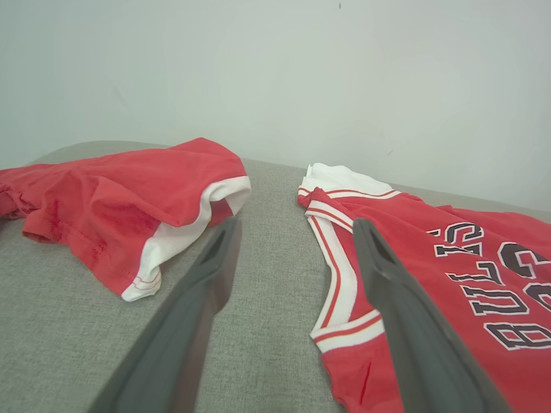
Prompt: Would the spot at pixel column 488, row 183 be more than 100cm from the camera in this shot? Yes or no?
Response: no

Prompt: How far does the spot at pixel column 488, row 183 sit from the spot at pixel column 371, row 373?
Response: 67.8cm

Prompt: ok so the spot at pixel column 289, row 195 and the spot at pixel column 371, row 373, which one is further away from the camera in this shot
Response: the spot at pixel column 289, row 195

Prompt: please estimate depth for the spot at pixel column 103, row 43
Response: 52.2cm

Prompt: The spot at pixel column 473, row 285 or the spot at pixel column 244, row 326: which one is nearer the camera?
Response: the spot at pixel column 244, row 326

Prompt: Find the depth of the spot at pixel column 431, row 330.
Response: 6.3cm

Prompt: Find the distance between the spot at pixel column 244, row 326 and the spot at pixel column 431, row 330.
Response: 15.8cm

